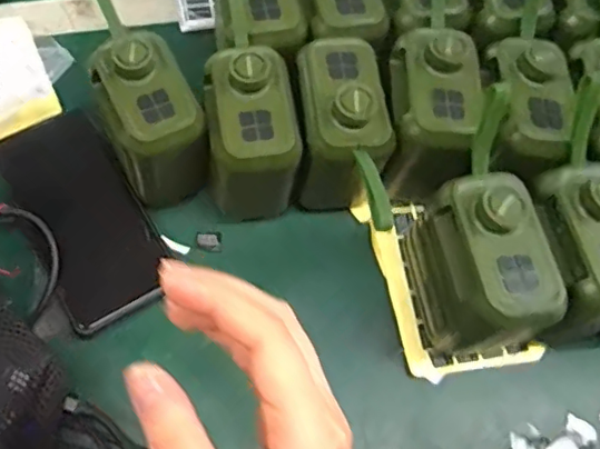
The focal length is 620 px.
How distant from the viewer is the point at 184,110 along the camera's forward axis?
373 millimetres

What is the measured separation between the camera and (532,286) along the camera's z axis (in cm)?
34.5

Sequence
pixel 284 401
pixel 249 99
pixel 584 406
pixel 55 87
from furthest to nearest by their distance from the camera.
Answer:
1. pixel 55 87
2. pixel 584 406
3. pixel 249 99
4. pixel 284 401

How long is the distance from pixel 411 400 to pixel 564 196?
0.509 ft

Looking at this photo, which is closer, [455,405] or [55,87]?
[455,405]

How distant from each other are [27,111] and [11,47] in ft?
0.207

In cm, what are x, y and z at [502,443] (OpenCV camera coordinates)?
(12.2, 13.4, 41.1)

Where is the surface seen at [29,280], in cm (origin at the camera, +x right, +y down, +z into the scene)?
(-17.8, 3.7, 39.5)

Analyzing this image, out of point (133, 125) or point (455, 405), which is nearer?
point (133, 125)

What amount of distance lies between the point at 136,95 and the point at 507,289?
0.240m

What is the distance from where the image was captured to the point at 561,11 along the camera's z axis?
44.1 centimetres

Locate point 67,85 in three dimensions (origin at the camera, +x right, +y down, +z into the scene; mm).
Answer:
(-182, -109, 465)

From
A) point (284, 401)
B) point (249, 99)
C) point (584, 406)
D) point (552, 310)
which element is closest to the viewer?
point (284, 401)

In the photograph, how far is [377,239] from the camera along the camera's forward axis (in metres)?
0.448

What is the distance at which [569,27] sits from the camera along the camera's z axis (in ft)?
1.444

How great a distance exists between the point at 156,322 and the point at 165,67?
164 mm

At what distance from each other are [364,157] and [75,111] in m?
0.229

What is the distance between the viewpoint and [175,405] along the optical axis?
21.0 centimetres

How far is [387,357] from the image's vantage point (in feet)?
1.385

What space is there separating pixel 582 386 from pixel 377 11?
275 millimetres

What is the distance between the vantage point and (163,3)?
51.3cm

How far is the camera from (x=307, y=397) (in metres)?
0.211

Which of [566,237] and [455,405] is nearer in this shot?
[566,237]
